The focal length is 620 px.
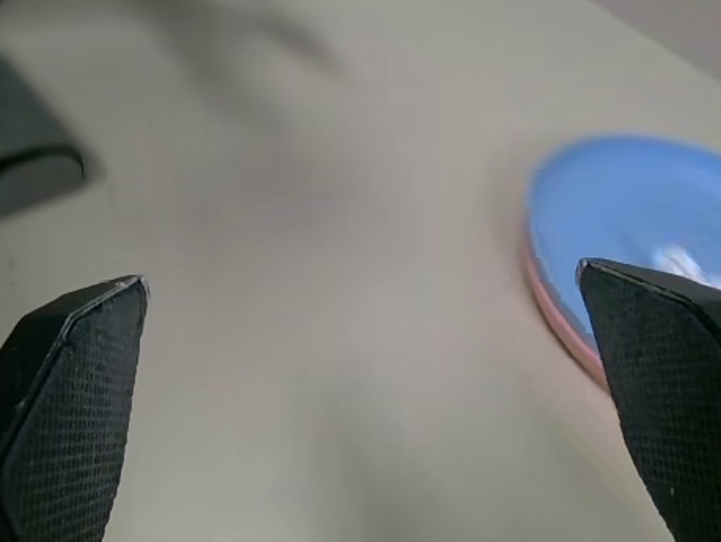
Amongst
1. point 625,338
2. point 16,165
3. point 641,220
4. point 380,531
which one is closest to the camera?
point 625,338

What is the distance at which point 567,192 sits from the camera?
35.4 centimetres

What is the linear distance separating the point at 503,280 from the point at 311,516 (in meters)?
0.157

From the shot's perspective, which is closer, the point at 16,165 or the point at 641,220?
the point at 16,165

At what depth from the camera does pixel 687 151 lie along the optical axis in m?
0.382

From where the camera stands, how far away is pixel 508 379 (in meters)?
0.281

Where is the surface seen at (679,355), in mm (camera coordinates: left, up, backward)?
(-39, -10, -79)

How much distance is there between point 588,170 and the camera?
365 mm

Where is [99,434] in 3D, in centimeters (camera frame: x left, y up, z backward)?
(3.3, -2.1, -7.6)

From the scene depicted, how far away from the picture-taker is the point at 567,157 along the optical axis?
1.174ft

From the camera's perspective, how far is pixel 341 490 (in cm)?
23.2

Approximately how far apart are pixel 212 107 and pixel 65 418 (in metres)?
0.337

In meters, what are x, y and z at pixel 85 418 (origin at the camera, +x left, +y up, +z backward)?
(0.033, -0.018, -0.072)

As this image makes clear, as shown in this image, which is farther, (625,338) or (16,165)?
(16,165)

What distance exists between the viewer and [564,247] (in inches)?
13.12

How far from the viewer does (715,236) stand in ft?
1.207

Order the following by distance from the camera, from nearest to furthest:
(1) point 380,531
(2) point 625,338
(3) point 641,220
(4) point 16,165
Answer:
(2) point 625,338 → (1) point 380,531 → (4) point 16,165 → (3) point 641,220

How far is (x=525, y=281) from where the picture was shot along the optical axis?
325 mm

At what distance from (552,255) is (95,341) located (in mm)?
281

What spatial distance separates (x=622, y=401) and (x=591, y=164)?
30.1cm

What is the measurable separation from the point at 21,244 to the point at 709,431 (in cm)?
29.1

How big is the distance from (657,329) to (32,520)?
0.252 ft
